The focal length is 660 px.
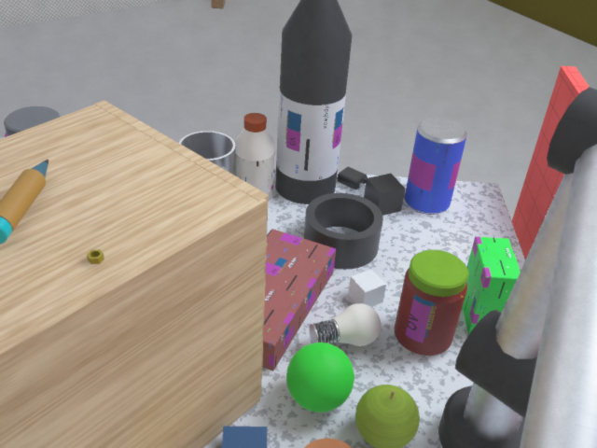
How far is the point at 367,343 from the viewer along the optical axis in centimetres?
71.4

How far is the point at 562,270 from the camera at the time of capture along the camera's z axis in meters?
0.409

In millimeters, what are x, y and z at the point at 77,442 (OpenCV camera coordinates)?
(-157, 155, 472)

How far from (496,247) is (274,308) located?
255 millimetres

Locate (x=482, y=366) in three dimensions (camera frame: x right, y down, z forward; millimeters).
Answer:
(154, 119, 557)

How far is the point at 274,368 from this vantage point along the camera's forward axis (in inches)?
27.44

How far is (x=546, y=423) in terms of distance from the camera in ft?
1.136

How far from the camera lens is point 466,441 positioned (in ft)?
1.971

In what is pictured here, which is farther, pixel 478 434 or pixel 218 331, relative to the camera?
pixel 478 434

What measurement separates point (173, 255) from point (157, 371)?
0.343ft

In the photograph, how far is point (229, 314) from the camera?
0.549 meters

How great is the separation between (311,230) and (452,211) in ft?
0.781

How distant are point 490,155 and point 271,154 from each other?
1931mm

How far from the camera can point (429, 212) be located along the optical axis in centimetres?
92.8

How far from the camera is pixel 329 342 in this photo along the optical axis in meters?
0.706

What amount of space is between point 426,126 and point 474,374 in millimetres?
410

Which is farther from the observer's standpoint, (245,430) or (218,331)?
(245,430)

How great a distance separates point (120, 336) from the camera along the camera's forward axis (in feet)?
1.495

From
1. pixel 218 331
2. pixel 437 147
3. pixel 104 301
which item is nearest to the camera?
pixel 104 301

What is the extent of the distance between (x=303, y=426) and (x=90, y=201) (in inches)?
11.97

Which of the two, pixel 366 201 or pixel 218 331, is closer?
pixel 218 331

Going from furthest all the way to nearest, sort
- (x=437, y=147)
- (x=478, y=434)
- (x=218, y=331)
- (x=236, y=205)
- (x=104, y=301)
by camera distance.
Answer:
(x=437, y=147) → (x=478, y=434) → (x=218, y=331) → (x=236, y=205) → (x=104, y=301)

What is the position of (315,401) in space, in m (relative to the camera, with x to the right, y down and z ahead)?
(0.016, 0.167, 0.624)
